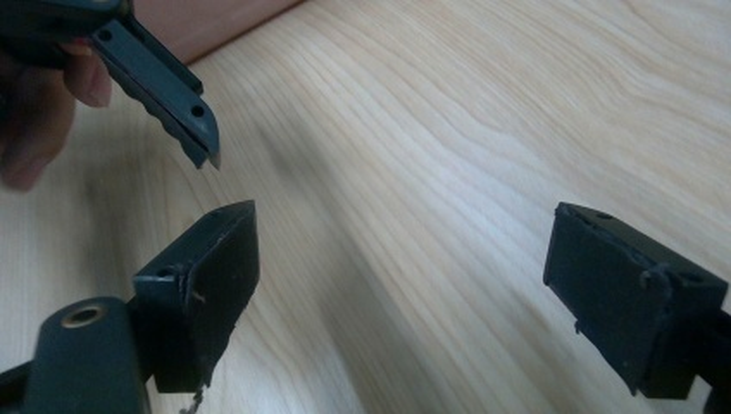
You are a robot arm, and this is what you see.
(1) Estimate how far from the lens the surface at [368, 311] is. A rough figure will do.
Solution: 5 in.
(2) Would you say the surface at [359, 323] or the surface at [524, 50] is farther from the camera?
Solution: The surface at [524, 50].
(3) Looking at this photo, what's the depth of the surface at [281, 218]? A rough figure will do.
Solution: 6 in.
